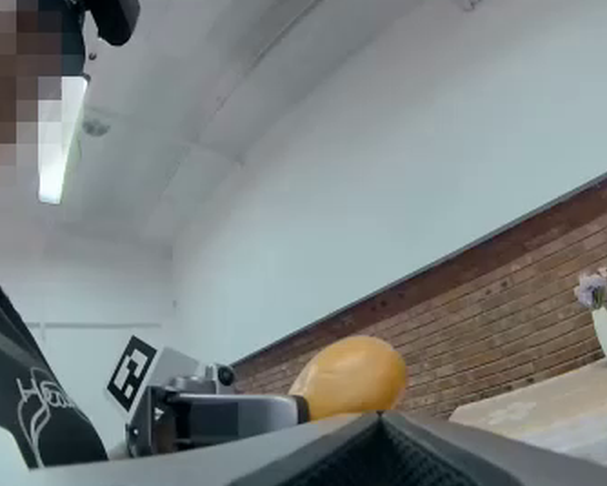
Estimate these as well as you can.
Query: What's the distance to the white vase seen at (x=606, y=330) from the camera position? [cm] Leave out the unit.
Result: 51.1
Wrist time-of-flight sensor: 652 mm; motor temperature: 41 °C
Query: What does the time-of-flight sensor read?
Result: The time-of-flight sensor reads 652 mm.
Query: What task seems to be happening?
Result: A gripper seems to be handling or reaching for a rounded orange-yellow object.
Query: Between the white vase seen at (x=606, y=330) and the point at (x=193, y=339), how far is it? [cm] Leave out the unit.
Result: 322.9
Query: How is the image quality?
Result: Slightly soft, with part pixelated
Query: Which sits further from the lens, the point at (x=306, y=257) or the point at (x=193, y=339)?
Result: point at (x=193, y=339)
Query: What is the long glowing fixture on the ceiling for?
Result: Lighting the room
